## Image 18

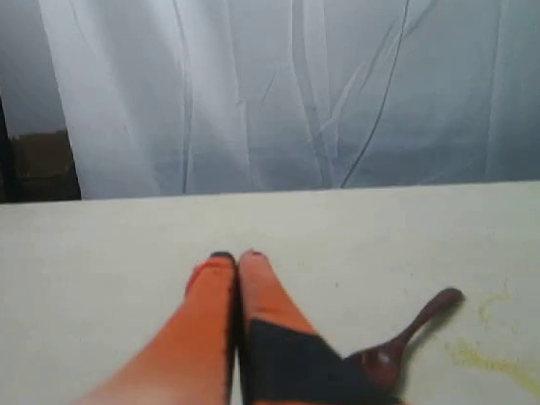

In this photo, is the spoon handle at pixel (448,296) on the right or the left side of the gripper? right
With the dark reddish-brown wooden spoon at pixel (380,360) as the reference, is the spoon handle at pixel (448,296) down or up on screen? up
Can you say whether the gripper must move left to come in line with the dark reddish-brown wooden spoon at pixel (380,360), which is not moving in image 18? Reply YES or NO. NO
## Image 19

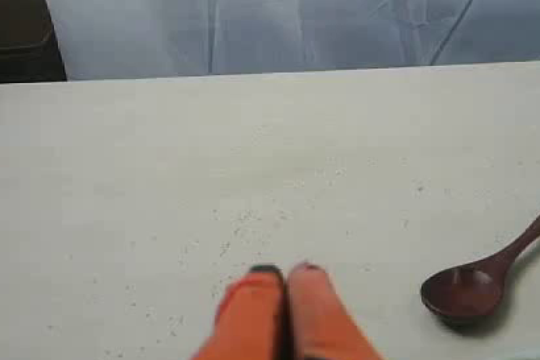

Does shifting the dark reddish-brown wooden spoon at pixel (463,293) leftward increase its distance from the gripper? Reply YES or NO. NO
